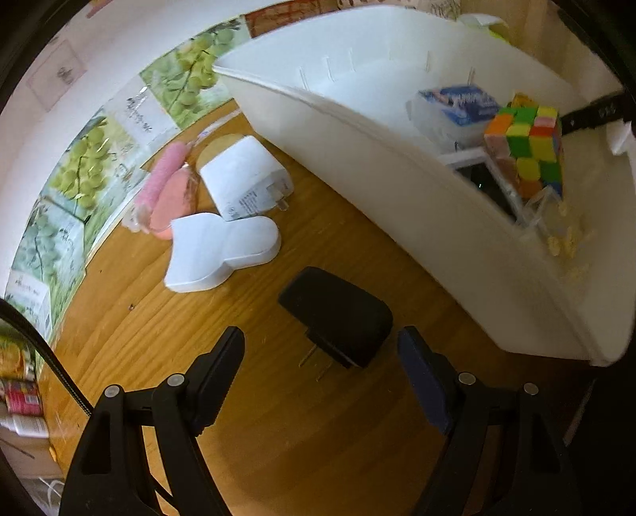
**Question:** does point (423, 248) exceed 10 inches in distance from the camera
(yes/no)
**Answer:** No

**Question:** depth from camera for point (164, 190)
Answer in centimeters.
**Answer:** 19.1 centimeters

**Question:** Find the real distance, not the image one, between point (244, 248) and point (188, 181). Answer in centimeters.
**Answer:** 10.7 centimeters

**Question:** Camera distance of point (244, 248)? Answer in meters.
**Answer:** 0.148 meters

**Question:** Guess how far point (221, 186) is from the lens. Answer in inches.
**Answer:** 6.2 inches

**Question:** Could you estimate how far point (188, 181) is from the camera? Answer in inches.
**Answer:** 7.5 inches

